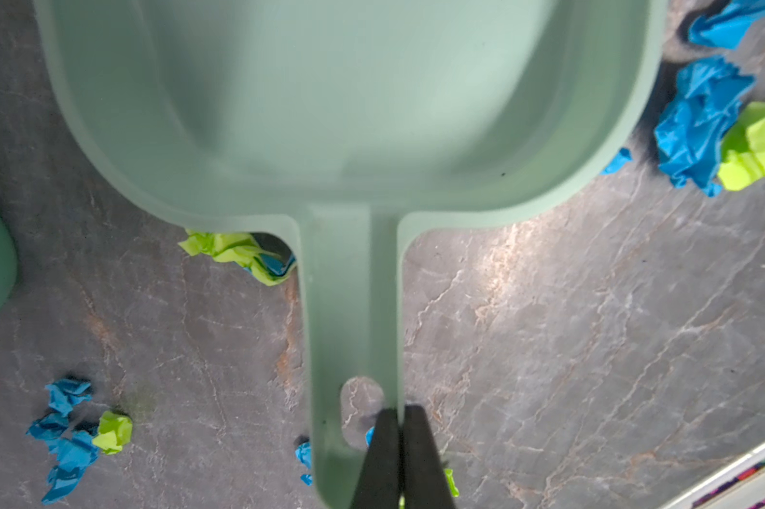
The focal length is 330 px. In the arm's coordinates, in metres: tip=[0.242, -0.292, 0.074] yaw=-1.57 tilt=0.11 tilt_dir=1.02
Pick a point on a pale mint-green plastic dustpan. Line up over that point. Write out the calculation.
Pale mint-green plastic dustpan: at (336, 104)
Spot straight below the gripper: (403, 301)
Offset right in the image ≈ -0.022 m
Offset up in the image ≈ 0.081 m
Image right, in the arm's axes = (cos(yaw), sin(yaw)) = (cos(-1.57), sin(-1.57)) = (0.001, -1.000)
Image up, in the arm's axes = (-sin(yaw), cos(yaw)) = (1.000, 0.001)
Move = offset right · image right + offset up · image up = -0.022 · (0.001, -1.000) + 0.081 · (1.000, 0.001) = (0.081, 0.022) m
Goal = tip + move = (0.242, -0.292) + (0.081, 0.022) = (0.323, -0.270) m
Length of the move = √(0.081² + 0.022²) = 0.084 m
Lined up already (within 0.02 m)? 0.084 ≥ 0.02, so no
